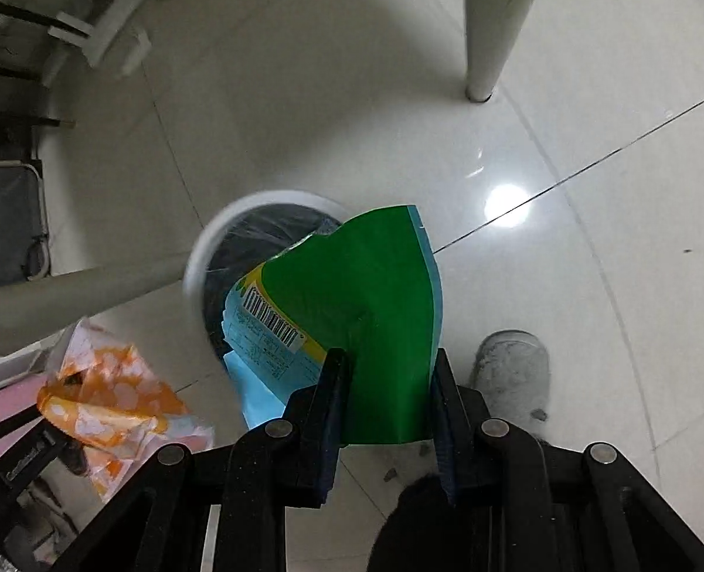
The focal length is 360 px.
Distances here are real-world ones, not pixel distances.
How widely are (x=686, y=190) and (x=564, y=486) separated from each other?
2.067ft

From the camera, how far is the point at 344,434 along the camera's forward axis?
0.109 m

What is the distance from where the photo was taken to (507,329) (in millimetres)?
512

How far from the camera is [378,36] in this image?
1.568 ft

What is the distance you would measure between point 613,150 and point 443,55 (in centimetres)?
30.4

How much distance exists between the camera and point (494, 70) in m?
0.351

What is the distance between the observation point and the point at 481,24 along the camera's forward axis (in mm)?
247

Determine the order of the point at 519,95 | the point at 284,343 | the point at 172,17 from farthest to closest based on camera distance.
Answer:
1. the point at 172,17
2. the point at 519,95
3. the point at 284,343

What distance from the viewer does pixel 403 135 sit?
1.644 ft

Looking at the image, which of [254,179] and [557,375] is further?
[254,179]

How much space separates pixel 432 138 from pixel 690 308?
537 mm

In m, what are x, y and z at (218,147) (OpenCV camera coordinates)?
(-0.244, -0.244, 0.586)

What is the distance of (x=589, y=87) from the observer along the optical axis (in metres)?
0.406

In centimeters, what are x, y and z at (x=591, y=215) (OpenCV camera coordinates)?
(35.6, -10.2, 44.6)

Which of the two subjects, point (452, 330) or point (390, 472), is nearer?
point (452, 330)

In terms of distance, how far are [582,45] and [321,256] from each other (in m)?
0.583

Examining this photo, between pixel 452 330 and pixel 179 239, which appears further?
pixel 179 239

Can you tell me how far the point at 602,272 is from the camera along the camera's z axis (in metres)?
0.456

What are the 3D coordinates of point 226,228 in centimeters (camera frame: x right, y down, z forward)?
(-12.9, -5.7, 35.2)

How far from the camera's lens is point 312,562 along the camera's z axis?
0.727 meters

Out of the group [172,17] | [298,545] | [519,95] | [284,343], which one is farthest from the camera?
[298,545]

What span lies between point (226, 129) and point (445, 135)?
380 mm

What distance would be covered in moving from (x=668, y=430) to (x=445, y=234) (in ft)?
1.967
